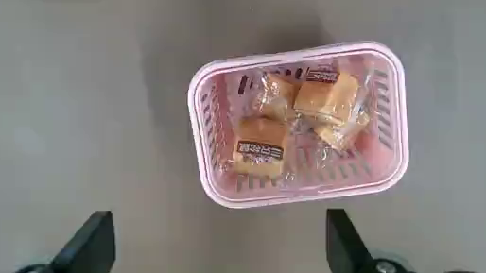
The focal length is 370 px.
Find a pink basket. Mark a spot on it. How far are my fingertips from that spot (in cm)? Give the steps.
Where the fingertips would meet: pixel (223, 211), depth ~ 15.6 cm
Pink basket: pixel (199, 130), depth ~ 47.3 cm
Forward = object depth - fingertip depth = 47.3 - 15.6 = 31.7 cm
Right of the fingertips ~ -4.7 cm
Down from the fingertips ~ 0.6 cm
Straight-line distance = sqrt(forward**2 + right**2 + down**2) = sqrt(31.7**2 + (-4.7)**2 + 0.6**2) = 32.1 cm
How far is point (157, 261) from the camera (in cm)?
68.1
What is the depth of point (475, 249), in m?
0.652
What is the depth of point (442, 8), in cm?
58.3
